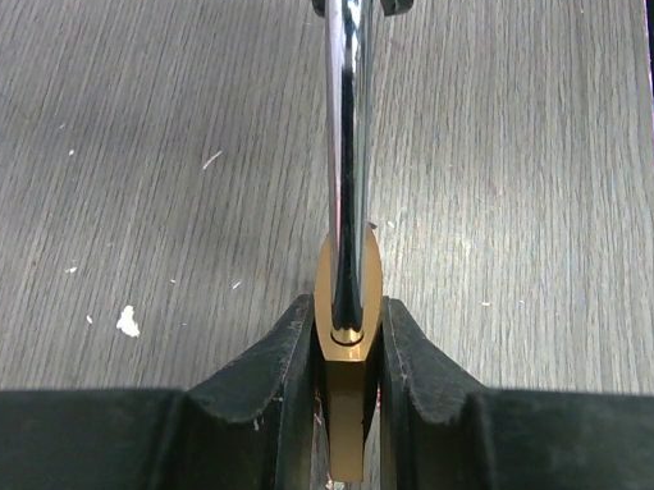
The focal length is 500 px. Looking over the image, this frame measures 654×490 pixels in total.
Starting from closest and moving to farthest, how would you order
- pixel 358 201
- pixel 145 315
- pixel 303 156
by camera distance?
pixel 358 201
pixel 145 315
pixel 303 156

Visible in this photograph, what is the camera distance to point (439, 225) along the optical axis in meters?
0.18

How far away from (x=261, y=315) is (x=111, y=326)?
0.162ft

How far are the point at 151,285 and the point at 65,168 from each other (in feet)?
0.18

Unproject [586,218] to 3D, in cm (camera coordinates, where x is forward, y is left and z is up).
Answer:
(18.8, -10.0, 1.0)

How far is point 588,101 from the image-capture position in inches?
8.06

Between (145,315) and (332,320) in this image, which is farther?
(145,315)

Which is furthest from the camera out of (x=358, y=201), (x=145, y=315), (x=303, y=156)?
(x=303, y=156)

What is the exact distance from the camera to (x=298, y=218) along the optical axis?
0.602ft

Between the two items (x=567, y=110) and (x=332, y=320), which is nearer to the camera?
(x=332, y=320)

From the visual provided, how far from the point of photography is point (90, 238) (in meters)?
0.18

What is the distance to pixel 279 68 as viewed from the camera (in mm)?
202

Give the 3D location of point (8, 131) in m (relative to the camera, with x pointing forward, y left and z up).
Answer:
(0.189, 0.117, 0.042)

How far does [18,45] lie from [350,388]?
0.625 ft

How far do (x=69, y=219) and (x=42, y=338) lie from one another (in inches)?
1.64

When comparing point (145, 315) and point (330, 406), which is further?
point (145, 315)

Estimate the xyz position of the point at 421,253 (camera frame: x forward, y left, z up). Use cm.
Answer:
(18.1, -3.4, -0.3)

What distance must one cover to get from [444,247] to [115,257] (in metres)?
0.12

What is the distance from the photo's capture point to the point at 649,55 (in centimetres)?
21.3

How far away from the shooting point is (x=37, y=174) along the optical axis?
184 mm

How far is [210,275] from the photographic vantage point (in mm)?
176

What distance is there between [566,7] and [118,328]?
8.96 inches

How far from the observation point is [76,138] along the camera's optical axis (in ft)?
0.62
